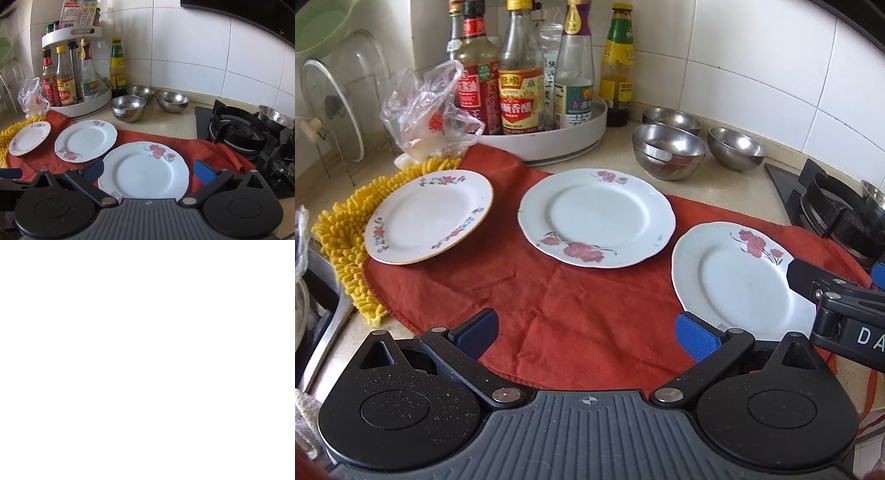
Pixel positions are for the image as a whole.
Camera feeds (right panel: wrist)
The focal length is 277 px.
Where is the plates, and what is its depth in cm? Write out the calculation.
Pixel: (597, 218)
Edges: (517, 212), (677, 224)
Size in the image = √((677 − 517)² + (224 − 212)²) = 160 px
Real size ≈ 17.9 cm
Depth = focal length × real size ÷ size in the image = 277 × 17.9 ÷ 160 = 31.0 cm
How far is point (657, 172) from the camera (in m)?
0.372
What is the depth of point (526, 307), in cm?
23.5
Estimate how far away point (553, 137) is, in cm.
37.2
